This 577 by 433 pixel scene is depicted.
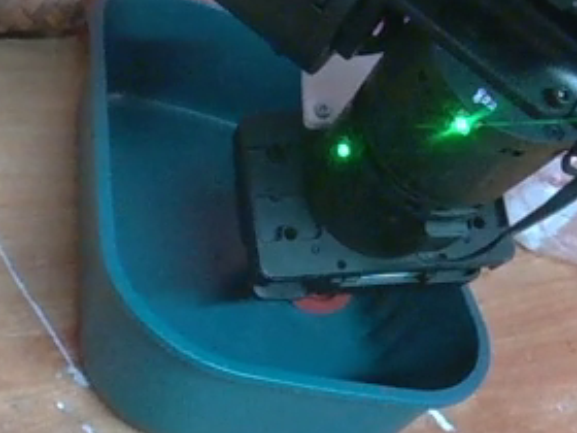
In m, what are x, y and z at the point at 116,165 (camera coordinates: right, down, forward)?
(-0.086, -0.025, 0.400)

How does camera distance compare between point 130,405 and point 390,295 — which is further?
point 390,295

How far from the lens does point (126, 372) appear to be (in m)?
0.273

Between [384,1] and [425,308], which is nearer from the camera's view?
[384,1]

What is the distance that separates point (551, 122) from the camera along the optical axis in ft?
0.693

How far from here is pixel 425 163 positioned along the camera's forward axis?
0.232 meters

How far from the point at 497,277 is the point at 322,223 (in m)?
0.235

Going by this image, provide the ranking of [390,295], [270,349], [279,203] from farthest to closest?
1. [390,295]
2. [270,349]
3. [279,203]

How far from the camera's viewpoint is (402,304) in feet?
1.235

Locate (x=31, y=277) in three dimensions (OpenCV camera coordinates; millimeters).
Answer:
(-107, 25, 328)

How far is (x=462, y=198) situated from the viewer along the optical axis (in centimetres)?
24.3

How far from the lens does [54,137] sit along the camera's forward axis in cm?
40.1

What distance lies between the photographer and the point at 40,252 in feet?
1.114

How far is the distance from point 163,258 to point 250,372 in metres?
0.126

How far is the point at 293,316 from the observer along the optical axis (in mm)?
381

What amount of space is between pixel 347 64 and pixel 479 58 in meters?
0.105

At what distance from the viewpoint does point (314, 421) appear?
289mm

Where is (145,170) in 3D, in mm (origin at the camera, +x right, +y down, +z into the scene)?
(-73, -23, 408)

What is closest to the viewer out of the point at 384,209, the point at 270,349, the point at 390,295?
the point at 384,209

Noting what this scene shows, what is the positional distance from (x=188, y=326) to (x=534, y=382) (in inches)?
8.01

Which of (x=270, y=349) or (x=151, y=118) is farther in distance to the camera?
(x=151, y=118)

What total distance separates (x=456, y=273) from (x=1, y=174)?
20.7 centimetres

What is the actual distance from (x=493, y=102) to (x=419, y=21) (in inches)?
1.08
